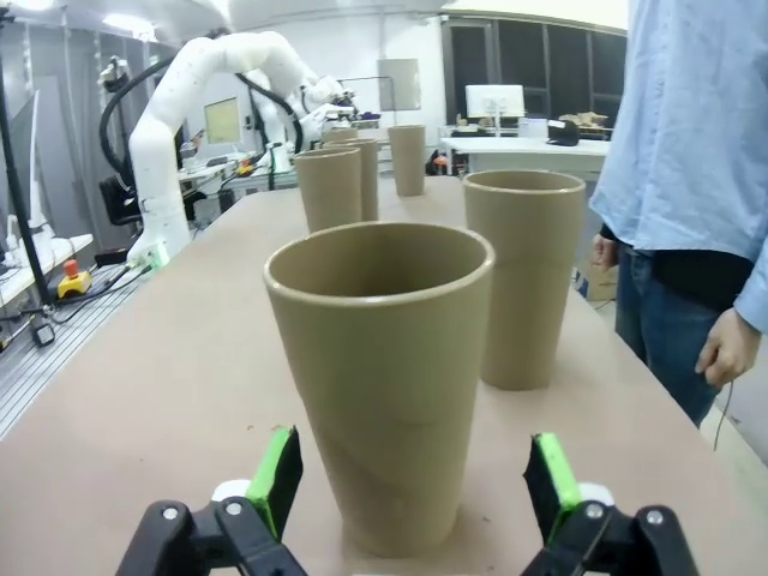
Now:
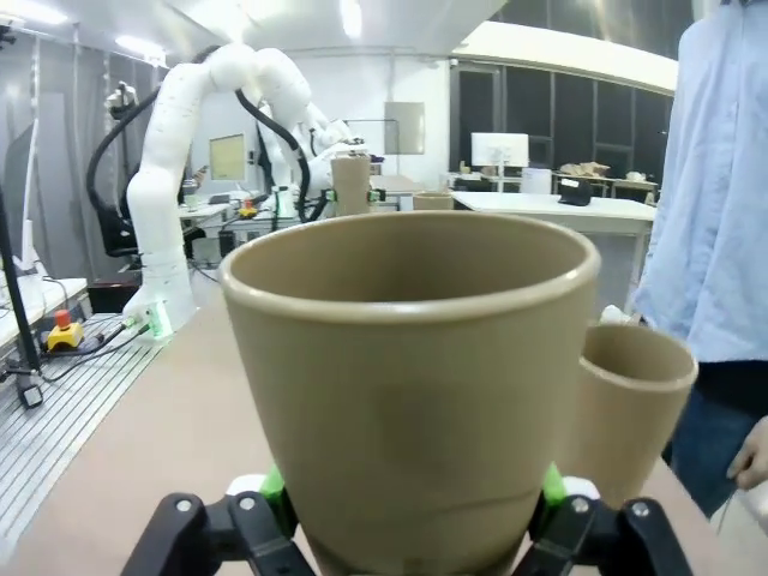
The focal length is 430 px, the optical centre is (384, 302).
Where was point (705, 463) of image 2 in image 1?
[672, 359]
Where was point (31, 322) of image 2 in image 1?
[43, 271]
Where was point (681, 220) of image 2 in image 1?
[626, 125]
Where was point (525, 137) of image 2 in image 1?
[519, 88]
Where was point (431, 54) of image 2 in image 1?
[420, 11]
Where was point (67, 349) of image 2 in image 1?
[76, 295]
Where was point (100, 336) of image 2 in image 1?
[106, 282]
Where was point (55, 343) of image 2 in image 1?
[65, 291]
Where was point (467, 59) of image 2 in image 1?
[457, 14]
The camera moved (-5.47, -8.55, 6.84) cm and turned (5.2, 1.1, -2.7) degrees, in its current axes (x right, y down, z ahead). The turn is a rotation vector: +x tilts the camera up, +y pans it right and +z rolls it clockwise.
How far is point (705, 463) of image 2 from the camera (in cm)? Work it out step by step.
In image 1: (672, 359)
Lens distortion: too large to triangulate
Depth by eye: about 49.8 cm
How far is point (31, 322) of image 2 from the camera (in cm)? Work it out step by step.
In image 1: (43, 271)
Lens distortion: too large to triangulate
Depth by eye: about 79.2 cm
